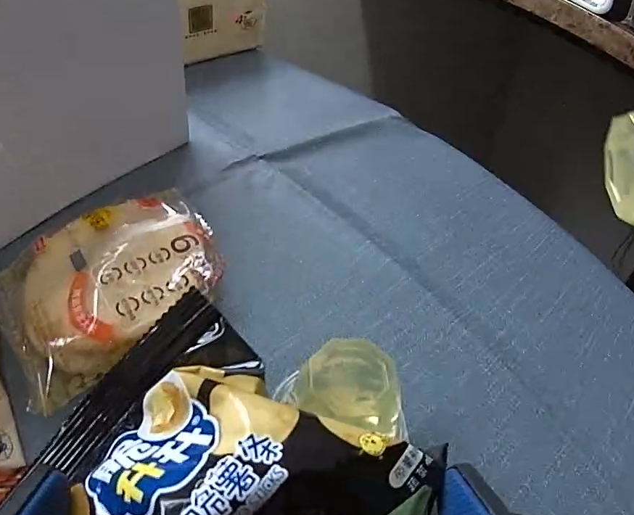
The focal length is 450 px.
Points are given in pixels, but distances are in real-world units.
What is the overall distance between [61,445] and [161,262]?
7.6 cm

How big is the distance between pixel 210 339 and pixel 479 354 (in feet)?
0.358

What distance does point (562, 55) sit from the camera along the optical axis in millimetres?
842

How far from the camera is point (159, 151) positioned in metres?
0.239

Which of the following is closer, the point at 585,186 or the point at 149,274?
the point at 149,274

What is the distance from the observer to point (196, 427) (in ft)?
0.316

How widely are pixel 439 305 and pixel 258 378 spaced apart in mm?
98

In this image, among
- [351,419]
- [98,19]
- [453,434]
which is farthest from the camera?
[98,19]

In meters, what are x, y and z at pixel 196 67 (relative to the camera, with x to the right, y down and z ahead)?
(-0.094, -0.164, 0.344)

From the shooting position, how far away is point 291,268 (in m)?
0.188

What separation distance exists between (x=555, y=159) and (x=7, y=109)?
112.8cm

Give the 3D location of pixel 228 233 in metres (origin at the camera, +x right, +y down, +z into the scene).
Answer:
(-0.039, -0.011, 0.199)

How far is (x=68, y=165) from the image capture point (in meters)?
0.193

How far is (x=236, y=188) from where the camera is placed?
0.731 feet

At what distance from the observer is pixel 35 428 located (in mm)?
123

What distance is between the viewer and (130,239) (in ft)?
0.531

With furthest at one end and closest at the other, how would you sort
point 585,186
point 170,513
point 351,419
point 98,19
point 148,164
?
point 585,186 → point 148,164 → point 98,19 → point 351,419 → point 170,513

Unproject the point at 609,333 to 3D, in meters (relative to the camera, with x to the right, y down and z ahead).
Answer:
(0.151, 0.030, 0.190)

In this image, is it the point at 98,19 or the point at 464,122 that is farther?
the point at 464,122

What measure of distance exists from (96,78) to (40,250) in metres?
0.086

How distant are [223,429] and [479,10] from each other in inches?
38.26

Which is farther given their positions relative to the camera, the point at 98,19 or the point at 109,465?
the point at 98,19

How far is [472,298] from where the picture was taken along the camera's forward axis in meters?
0.190
